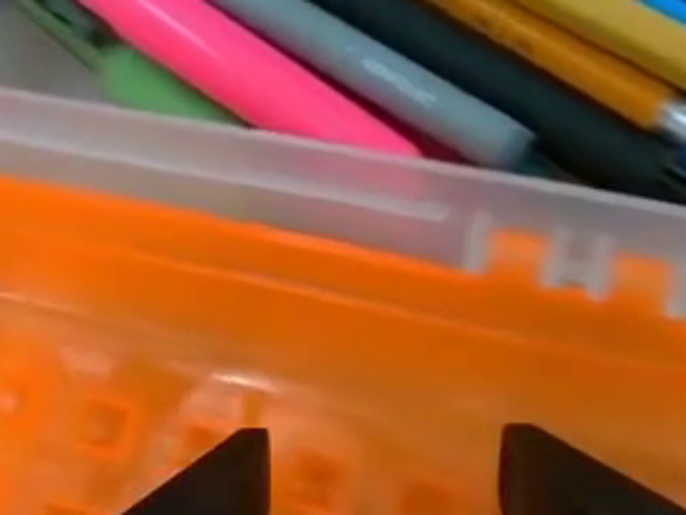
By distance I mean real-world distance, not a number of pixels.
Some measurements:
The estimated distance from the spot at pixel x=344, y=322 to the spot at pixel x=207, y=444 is 29mm.
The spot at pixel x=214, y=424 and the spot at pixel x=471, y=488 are 41mm apart.
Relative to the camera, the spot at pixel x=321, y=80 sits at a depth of 133mm.
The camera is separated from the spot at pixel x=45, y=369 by 132mm.
